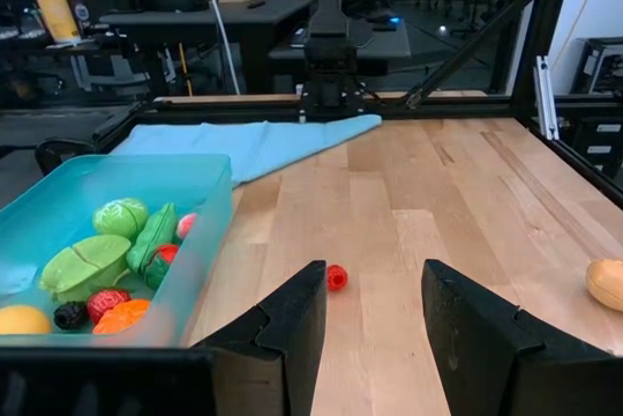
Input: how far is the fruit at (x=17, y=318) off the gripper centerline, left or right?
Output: Left: 9.4 inches.
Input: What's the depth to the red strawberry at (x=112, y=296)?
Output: 11.5 inches.
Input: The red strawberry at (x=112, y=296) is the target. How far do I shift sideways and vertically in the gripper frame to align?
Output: Left: 7.6 inches, then down: 4.2 inches.
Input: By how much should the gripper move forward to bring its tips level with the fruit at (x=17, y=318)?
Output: 4.7 inches.
